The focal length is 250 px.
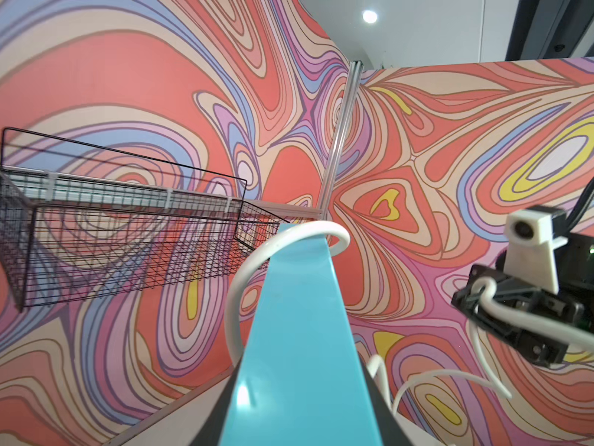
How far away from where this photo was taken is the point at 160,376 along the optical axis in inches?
22.51

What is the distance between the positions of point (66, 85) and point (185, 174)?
8.16 inches

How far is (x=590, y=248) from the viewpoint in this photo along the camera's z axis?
0.962ft

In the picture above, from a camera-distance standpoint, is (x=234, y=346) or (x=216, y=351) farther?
(x=216, y=351)

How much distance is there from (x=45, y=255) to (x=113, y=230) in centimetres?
8.8

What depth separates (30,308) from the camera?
1.180ft

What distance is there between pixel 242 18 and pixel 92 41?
296 mm

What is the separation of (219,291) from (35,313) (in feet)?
1.144

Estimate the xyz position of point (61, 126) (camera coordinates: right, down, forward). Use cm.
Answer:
(-32.4, -12.5, 34.0)

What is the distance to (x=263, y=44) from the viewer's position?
0.577 metres

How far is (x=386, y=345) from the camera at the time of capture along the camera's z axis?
80.1cm

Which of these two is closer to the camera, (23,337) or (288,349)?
(288,349)

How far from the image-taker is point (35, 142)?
1.058ft

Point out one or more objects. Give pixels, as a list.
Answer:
- thick white cord [247,278]

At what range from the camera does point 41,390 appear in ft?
1.287

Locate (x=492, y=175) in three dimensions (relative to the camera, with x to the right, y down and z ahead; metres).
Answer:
(0.517, -0.117, 0.659)

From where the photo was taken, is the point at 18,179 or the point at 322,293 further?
the point at 18,179

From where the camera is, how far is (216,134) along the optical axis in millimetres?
537
